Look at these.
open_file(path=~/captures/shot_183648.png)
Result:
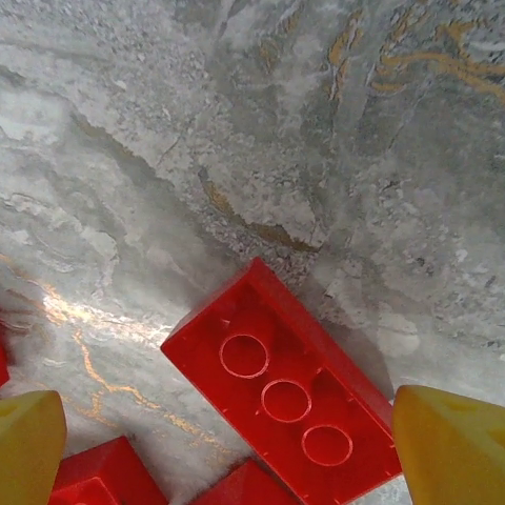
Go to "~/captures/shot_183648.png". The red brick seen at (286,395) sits 4 in from the camera.
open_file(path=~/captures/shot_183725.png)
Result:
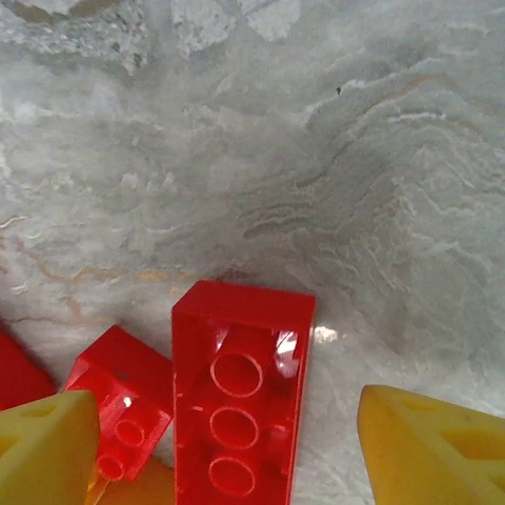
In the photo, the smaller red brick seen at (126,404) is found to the left of the gripper.
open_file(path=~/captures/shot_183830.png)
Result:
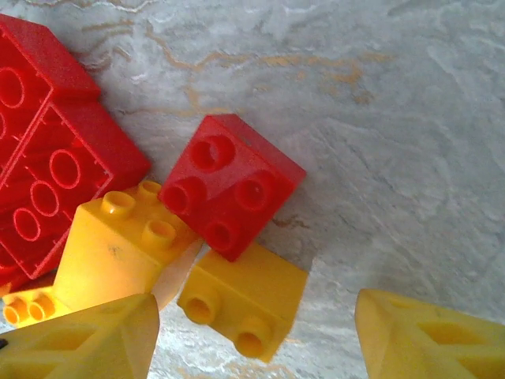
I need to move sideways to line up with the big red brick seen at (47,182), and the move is 3 in to the left.
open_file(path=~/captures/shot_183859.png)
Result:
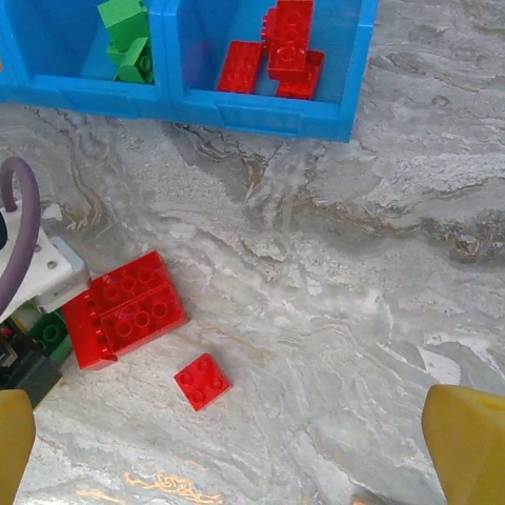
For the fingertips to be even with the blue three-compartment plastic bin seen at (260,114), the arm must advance 11 in.
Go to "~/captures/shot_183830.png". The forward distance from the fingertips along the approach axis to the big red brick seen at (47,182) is 1 in.
